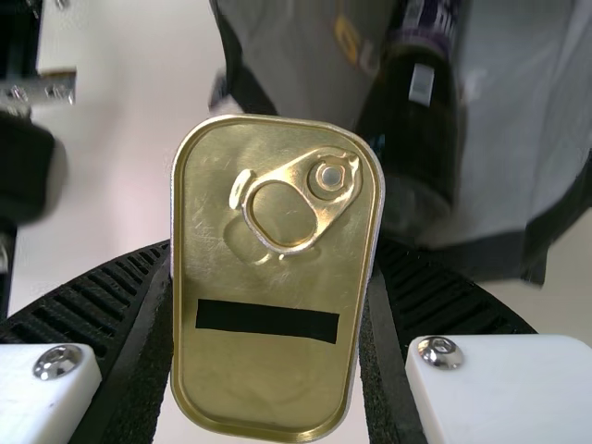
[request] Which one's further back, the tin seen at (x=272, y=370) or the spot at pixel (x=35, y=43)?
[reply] The spot at pixel (x=35, y=43)
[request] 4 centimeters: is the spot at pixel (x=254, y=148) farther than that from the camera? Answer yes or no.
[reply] Yes
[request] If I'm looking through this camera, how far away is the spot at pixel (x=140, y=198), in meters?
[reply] About 0.300 meters
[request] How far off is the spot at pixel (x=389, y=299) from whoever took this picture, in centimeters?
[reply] About 8.6 centimeters
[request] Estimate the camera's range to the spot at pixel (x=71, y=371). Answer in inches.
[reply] About 2.4 inches
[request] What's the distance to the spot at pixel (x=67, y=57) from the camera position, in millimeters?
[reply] About 345 millimeters
